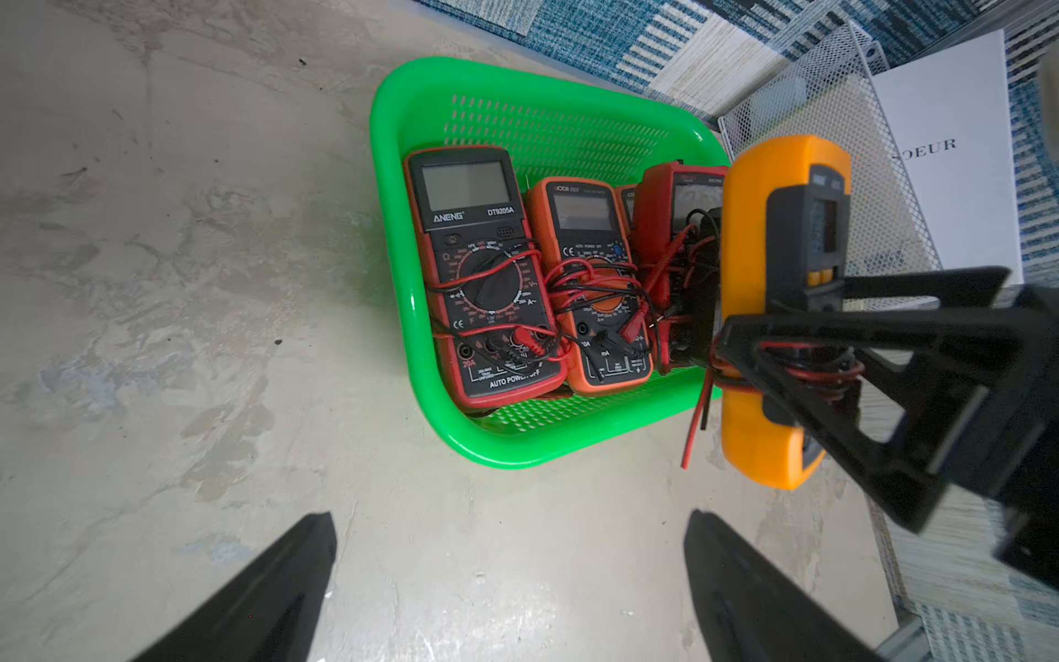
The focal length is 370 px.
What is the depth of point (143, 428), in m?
0.218
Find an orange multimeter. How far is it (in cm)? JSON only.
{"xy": [590, 281], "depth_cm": 28.5}
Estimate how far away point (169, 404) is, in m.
0.226
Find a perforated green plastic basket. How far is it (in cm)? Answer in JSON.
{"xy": [571, 129], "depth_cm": 33.8}
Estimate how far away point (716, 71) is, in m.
0.535
